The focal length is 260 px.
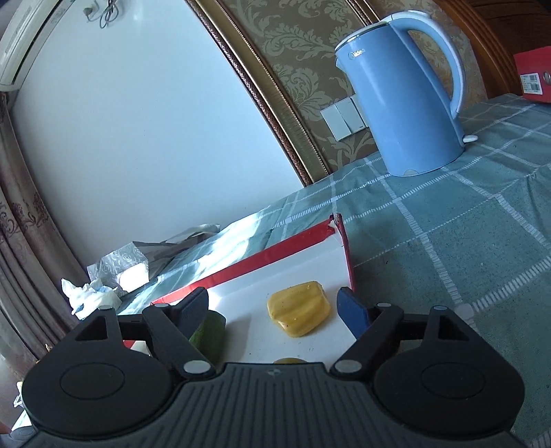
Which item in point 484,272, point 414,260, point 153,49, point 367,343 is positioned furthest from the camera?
point 153,49

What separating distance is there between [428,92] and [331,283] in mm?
295

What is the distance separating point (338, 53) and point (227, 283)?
373mm

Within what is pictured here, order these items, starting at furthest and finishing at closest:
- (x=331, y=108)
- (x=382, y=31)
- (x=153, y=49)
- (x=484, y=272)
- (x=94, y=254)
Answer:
(x=94, y=254) → (x=153, y=49) → (x=331, y=108) → (x=382, y=31) → (x=484, y=272)

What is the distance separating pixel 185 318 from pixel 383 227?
233 mm

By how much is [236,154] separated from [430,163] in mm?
547

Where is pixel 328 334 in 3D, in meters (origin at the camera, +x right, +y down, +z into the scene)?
(0.041, 0.079, 0.181)

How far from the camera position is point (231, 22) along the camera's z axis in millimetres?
515

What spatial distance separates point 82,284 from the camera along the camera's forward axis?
1093mm

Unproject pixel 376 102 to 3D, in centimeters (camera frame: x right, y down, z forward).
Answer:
(15.2, -18.8, 32.6)

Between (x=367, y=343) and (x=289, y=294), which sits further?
(x=289, y=294)

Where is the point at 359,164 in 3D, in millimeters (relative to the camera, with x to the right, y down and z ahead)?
(180, -136, 510)

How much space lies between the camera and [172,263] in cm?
67.6

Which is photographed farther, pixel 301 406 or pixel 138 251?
pixel 138 251

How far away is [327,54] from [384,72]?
1.072ft

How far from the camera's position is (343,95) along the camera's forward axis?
0.567m

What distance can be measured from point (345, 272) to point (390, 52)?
0.302 meters

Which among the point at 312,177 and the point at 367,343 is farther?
the point at 312,177

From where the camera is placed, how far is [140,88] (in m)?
0.699

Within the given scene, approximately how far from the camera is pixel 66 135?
2.721ft

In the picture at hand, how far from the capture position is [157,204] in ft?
2.876

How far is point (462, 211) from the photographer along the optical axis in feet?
0.666

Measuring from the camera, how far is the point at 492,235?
0.506 ft
